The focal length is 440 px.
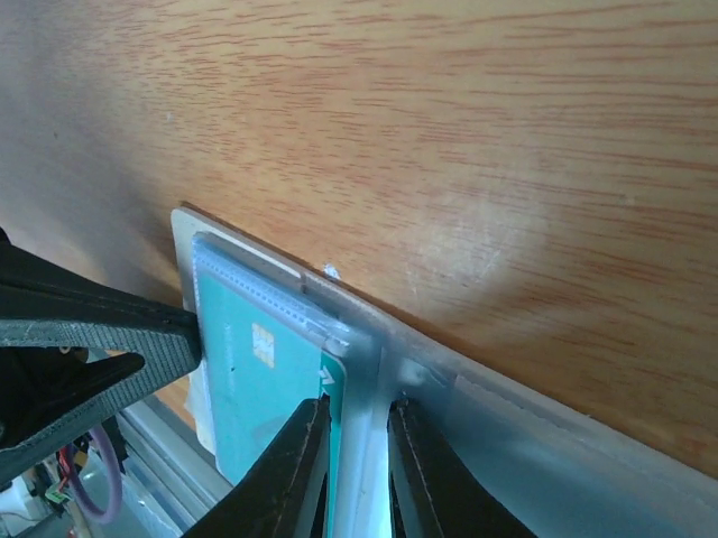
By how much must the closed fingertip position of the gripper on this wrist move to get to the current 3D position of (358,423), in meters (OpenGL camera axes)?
(0.000, -0.002, -0.006)

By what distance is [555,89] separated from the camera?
0.058 meters

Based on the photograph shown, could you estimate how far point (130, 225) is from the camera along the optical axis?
0.169 metres

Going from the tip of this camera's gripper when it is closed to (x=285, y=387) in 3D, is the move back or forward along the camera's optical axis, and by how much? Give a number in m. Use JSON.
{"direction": "forward", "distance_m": 0.018}

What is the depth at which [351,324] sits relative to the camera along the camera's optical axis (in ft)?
0.318

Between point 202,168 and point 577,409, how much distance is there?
10.6 centimetres

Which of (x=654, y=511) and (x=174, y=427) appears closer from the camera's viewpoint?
(x=654, y=511)

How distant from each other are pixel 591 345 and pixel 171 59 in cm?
11.6

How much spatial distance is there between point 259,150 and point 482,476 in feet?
0.277

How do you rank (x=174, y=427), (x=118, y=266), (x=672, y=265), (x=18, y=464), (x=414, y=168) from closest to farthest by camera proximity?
(x=672, y=265) → (x=414, y=168) → (x=18, y=464) → (x=118, y=266) → (x=174, y=427)

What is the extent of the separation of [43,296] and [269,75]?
9.5 cm

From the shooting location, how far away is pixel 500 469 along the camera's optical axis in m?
0.082

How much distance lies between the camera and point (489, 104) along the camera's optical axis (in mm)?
65

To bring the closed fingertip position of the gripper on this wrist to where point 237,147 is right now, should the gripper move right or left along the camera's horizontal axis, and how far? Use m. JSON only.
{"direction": "left", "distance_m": 0.030}

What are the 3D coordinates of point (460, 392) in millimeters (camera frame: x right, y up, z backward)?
(20, -24, -83)

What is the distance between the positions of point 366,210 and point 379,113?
0.061ft

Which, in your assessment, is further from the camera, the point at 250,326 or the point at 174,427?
the point at 174,427

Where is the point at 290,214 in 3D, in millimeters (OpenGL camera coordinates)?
(-15, 12, -103)

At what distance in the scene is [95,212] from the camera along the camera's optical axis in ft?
0.620

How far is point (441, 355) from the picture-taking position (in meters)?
0.085

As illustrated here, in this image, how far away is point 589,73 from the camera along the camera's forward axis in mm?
55

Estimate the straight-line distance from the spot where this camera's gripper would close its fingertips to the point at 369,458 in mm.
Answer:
15

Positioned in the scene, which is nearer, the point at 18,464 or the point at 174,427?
the point at 18,464

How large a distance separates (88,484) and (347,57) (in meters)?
0.377

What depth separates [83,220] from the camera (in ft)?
0.669

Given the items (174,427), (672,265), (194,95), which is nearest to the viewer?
(672,265)

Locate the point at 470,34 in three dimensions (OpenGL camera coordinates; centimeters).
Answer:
(1.6, 3.3, -6.3)
